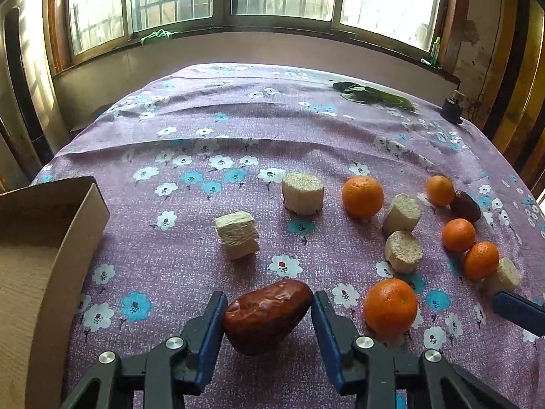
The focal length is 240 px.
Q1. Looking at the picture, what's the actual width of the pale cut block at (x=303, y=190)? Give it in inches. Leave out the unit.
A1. 1.2

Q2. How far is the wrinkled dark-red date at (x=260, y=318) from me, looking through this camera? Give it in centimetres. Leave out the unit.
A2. 9.7

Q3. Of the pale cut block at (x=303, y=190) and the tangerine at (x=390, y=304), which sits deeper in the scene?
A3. pale cut block

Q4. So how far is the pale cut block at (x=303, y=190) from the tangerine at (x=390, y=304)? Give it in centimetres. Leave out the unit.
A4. 9.9

